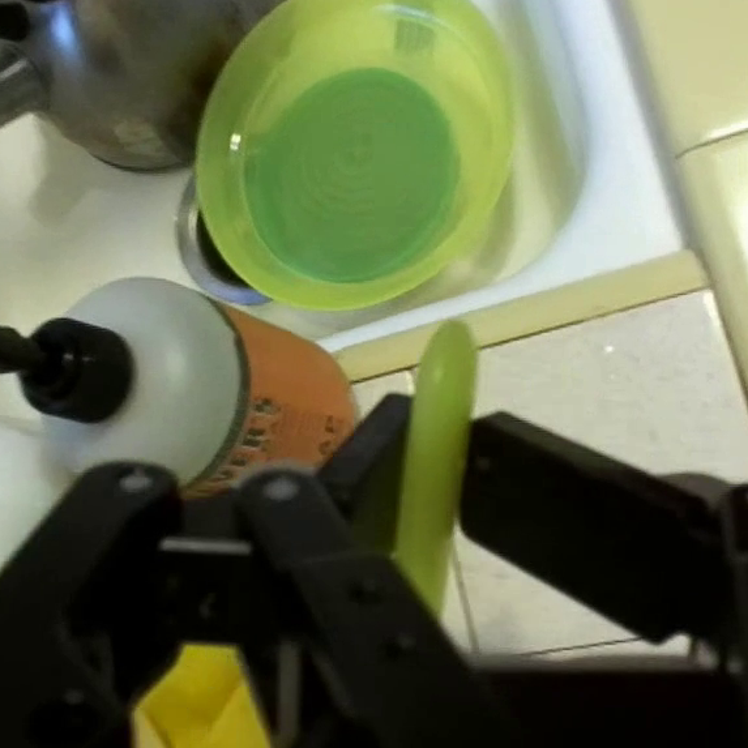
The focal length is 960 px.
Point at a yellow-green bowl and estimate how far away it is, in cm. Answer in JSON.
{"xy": [357, 135], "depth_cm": 52.9}
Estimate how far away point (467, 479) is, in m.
0.155
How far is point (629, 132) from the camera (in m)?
0.360
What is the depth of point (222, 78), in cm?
55.5
